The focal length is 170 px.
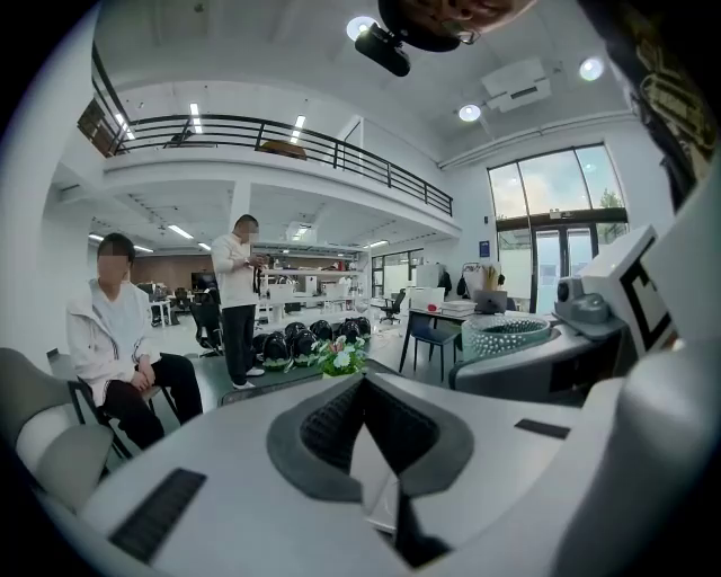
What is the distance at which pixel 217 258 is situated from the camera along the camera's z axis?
42.32 inches

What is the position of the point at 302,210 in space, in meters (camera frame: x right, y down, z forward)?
(-1.288, -1.744, 3.361)

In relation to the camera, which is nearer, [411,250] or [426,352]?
[426,352]

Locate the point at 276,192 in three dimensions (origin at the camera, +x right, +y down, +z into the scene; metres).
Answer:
(-1.298, -1.500, 2.213)

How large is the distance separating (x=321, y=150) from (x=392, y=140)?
6.711 feet

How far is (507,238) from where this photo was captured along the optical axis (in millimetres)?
3575

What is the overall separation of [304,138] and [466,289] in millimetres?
5160

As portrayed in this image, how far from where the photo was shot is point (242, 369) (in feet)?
4.134

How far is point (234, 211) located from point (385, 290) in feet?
18.850

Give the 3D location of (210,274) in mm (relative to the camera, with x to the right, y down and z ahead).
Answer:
(-6044, -660, 5438)

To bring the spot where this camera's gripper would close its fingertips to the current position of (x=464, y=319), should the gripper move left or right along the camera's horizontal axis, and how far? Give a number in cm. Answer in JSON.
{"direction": "right", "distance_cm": 79.5}

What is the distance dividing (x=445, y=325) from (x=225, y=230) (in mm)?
5979

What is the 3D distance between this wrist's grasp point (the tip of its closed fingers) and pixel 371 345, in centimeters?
270.5

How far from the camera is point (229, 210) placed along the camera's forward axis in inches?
105.56

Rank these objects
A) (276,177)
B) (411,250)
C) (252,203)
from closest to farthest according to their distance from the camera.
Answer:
(276,177)
(252,203)
(411,250)

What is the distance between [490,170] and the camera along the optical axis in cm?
363.5

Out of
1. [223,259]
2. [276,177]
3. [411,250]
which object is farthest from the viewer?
[411,250]

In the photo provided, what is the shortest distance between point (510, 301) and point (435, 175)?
4.350m

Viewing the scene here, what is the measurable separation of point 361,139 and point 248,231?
3450mm

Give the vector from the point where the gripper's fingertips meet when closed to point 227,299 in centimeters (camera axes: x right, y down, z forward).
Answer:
(-110.5, 1.4, 106.2)

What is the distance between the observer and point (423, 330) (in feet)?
6.297

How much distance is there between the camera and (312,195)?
2.410m

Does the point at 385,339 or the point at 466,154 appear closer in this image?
the point at 385,339

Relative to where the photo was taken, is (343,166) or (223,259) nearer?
(223,259)

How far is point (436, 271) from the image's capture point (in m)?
4.713

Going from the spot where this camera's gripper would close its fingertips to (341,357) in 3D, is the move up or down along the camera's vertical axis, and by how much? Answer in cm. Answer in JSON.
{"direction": "down", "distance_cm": 14.0}

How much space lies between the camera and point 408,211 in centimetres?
328.7
